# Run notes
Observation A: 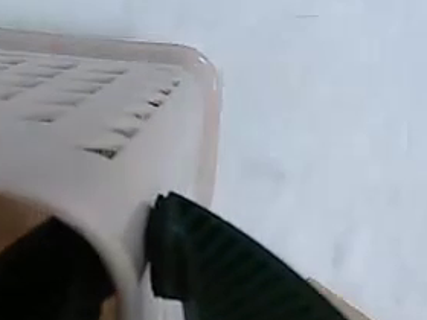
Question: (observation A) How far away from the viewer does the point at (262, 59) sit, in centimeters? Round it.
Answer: 29

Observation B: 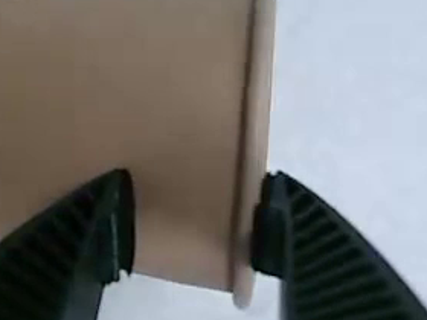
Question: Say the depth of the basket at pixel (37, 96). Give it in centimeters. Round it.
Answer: 14

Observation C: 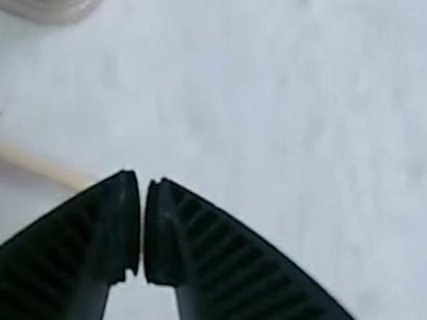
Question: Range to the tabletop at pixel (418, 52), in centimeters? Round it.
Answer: 22

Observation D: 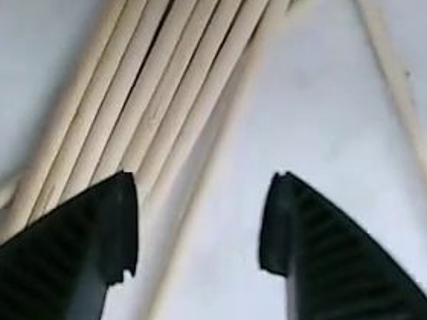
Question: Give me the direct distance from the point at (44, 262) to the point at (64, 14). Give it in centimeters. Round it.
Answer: 10

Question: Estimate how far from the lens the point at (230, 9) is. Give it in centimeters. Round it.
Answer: 20

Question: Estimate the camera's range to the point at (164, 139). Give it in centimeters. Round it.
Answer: 20

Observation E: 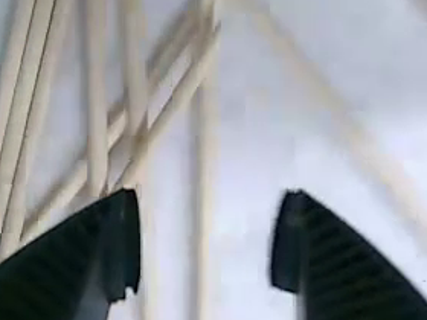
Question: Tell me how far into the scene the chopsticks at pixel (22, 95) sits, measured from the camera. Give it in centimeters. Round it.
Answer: 22

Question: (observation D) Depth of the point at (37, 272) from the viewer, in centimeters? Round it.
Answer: 11

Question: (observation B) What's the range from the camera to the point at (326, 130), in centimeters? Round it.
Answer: 18

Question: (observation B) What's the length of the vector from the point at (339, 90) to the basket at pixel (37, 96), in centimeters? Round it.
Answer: 8

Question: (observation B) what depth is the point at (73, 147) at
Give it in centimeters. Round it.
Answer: 14

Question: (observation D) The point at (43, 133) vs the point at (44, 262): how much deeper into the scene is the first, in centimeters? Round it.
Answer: 9

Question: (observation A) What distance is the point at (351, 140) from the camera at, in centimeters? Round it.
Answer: 29

